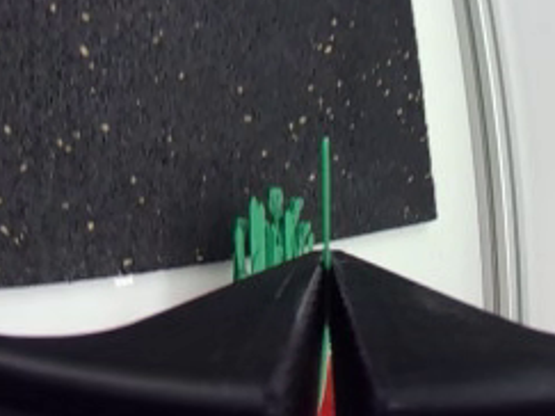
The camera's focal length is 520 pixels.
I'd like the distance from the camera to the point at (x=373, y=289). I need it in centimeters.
8.1 cm.
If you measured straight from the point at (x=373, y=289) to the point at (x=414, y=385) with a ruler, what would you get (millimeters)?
41 mm.
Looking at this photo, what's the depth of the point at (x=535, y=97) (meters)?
0.517 m.
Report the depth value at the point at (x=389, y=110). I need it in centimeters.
48.0 cm.
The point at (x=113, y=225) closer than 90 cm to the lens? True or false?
True.
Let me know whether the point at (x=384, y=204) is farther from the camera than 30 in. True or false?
False.
